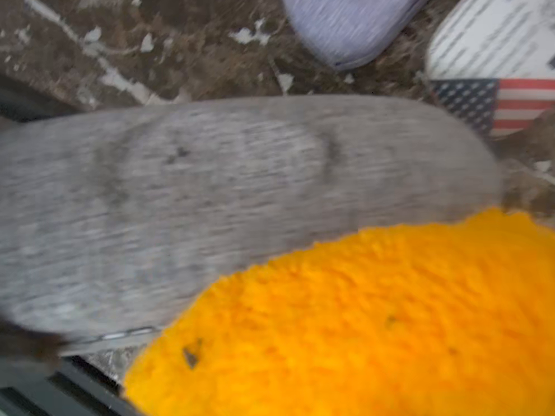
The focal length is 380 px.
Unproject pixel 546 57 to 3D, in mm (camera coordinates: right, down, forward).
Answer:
(115, -60, 150)

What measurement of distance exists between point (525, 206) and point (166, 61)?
0.221 meters

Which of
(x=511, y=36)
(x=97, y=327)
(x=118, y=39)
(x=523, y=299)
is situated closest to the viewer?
(x=523, y=299)

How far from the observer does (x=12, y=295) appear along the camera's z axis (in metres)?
0.090

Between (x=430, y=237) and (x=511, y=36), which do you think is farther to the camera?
(x=511, y=36)

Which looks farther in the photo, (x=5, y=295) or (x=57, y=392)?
(x=57, y=392)

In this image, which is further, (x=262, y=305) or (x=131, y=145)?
(x=131, y=145)

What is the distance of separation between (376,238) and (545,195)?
161 millimetres

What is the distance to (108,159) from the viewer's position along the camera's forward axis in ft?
0.333

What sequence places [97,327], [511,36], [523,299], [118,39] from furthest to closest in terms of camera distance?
[118,39]
[511,36]
[97,327]
[523,299]

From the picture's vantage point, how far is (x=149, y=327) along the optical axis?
91mm

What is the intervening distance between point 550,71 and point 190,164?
155 millimetres

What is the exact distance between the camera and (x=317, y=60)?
0.714 feet

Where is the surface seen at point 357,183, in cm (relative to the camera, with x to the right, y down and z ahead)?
(2.0, -0.5, 9.1)

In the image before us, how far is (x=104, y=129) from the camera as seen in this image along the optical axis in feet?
0.356

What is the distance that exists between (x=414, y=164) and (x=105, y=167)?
0.076 m

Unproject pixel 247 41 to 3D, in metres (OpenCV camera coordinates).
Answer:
(-0.015, -0.089, 0.233)

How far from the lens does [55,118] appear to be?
0.386ft

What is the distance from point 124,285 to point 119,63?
21.1 centimetres

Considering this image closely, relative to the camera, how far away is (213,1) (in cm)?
24.1

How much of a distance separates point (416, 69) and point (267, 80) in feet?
0.275

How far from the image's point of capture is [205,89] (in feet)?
0.791

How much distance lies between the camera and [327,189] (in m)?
0.092
